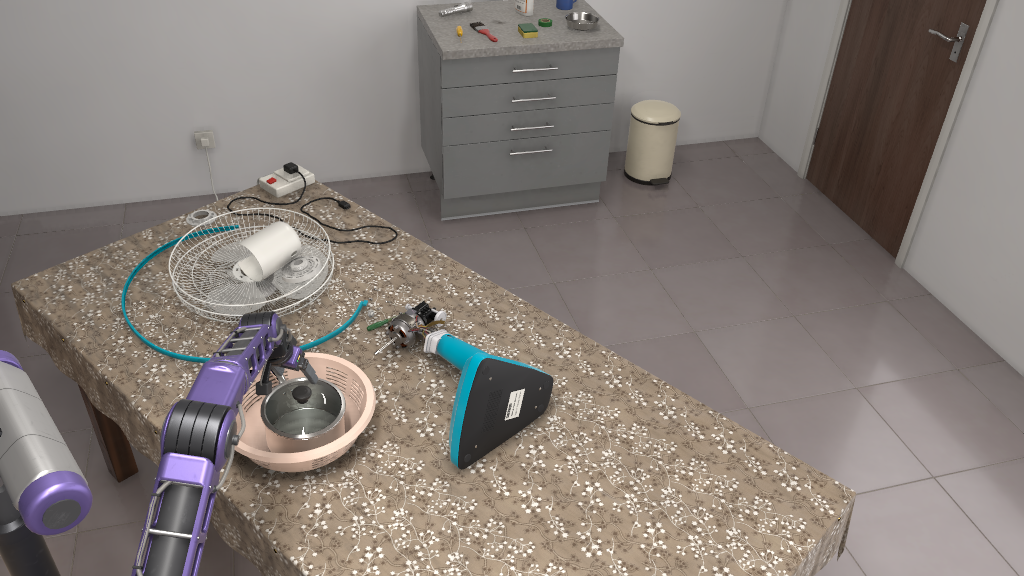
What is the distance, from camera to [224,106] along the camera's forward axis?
159.31 inches

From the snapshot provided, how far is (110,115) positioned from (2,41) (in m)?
0.499

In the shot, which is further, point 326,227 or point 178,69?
point 178,69

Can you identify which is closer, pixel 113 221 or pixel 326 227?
pixel 326 227

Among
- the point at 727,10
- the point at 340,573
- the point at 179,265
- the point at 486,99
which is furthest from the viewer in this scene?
the point at 727,10

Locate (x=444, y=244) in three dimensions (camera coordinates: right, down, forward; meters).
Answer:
(-0.309, -0.199, 3.984)

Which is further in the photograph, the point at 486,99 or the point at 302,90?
the point at 302,90

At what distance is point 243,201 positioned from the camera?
276.8 centimetres

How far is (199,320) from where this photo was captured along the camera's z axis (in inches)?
89.62

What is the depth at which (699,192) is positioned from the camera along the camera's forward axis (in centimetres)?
444.5

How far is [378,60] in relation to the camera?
4.119 metres

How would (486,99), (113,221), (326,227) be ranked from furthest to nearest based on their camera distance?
(113,221), (486,99), (326,227)

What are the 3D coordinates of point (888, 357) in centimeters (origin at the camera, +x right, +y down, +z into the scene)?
(148.4, 27.4, 342.8)

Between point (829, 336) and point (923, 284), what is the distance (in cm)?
64.1

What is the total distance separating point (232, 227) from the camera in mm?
2630

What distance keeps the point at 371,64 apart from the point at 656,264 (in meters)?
1.638

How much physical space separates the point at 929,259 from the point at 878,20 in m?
1.089

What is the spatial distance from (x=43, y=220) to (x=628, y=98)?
2933mm

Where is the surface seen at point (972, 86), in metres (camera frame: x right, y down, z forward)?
(1.804, -0.789, 3.408)

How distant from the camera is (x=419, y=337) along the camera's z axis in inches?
86.04

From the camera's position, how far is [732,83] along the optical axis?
15.515ft

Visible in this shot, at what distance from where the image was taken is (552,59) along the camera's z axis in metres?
3.753

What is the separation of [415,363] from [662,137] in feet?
8.388
